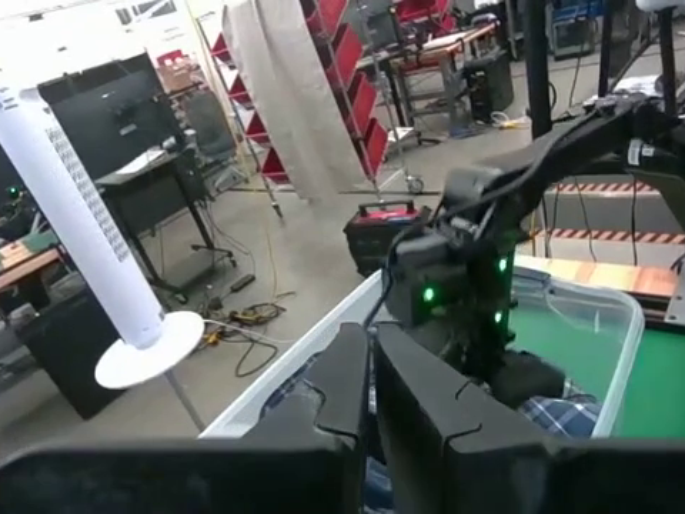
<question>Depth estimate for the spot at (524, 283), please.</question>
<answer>It's about 21.6in away.</answer>
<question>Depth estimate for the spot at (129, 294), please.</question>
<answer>It's about 58.5in away.</answer>
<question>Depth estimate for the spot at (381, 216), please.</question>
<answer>It's about 105.1in away.</answer>
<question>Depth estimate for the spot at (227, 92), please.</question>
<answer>It's about 153.4in away.</answer>
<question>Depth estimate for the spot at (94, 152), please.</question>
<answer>It's about 115.9in away.</answer>
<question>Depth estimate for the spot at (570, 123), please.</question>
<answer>It's about 18.2in away.</answer>
